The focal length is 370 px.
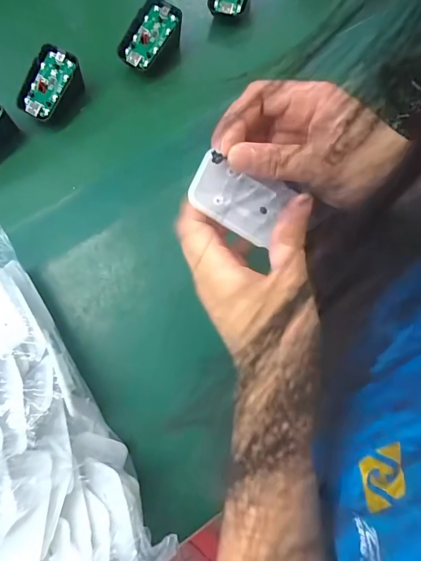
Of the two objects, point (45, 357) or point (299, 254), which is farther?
point (45, 357)

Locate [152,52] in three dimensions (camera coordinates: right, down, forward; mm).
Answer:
(-58, -231, 352)

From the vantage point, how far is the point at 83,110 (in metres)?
0.362

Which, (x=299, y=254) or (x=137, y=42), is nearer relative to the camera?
(x=299, y=254)

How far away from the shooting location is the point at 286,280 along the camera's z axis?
20.6 cm

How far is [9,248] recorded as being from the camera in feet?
0.966

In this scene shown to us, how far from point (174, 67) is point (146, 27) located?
0.046 metres

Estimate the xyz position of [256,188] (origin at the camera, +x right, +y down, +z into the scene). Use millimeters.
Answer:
(27, -56, 221)

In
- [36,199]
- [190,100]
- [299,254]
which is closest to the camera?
[299,254]

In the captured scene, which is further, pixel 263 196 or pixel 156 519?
pixel 156 519

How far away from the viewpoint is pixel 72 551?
0.246m

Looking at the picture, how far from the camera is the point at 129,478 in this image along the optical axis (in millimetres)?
265

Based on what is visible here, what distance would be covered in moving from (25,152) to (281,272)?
29.4 cm

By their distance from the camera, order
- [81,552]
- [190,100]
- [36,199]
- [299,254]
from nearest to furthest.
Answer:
[299,254], [81,552], [36,199], [190,100]

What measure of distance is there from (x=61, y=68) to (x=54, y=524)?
376 mm

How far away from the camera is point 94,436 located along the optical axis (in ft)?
0.921

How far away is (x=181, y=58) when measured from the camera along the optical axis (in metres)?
0.380

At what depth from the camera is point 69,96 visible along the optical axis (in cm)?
35.4

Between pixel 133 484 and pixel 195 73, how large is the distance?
0.391 metres

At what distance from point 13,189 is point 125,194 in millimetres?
111

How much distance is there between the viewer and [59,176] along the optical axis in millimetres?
348

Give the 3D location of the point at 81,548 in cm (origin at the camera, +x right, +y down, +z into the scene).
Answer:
(-8.3, 17.1, 24.6)
